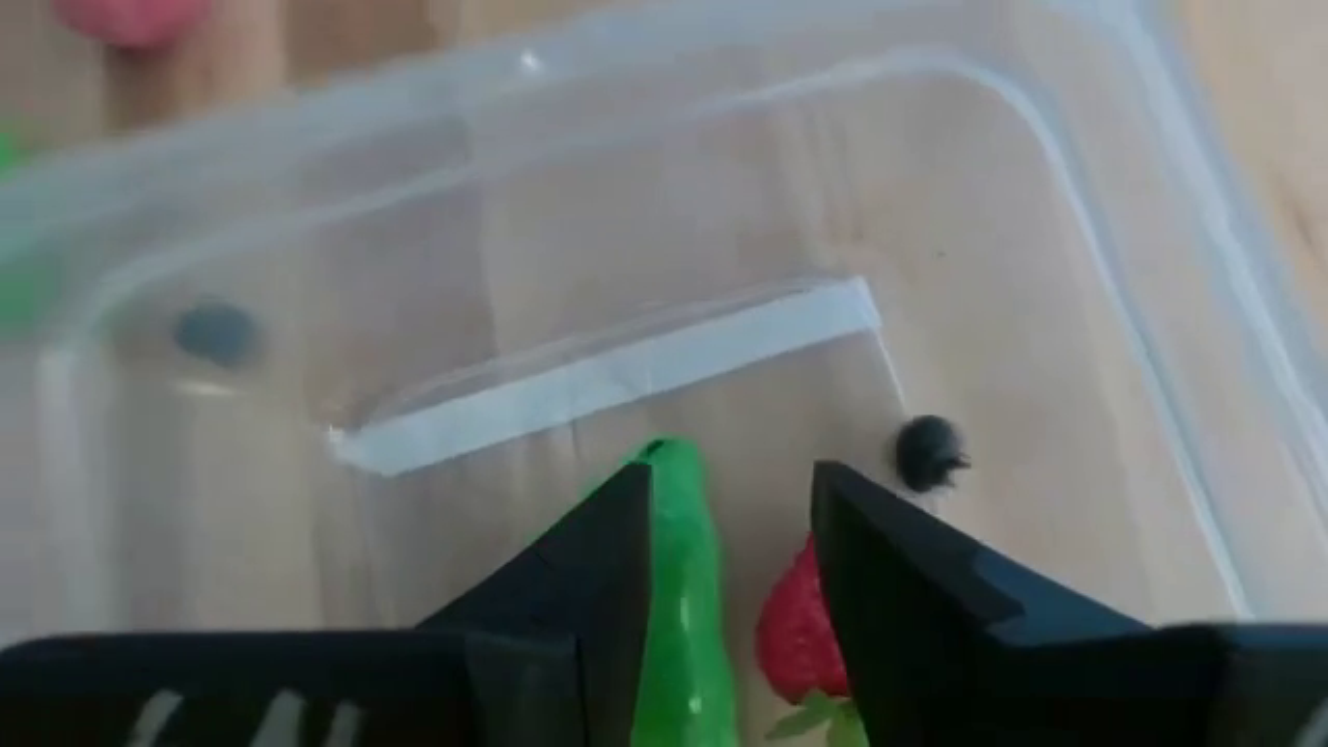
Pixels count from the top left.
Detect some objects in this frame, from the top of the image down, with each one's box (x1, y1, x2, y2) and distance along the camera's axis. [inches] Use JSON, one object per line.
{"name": "clear plastic container", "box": [0, 0, 1328, 668], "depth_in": 6.0}
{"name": "bright green object", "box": [0, 135, 60, 336], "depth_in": 6.0}
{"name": "small black berry", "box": [172, 301, 259, 369], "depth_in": 6.0}
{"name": "small black berry", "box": [894, 415, 971, 494], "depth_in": 5.6}
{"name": "bright green object", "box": [631, 438, 741, 747], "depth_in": 4.8}
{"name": "red toy strawberry", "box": [755, 535, 867, 747], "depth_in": 5.1}

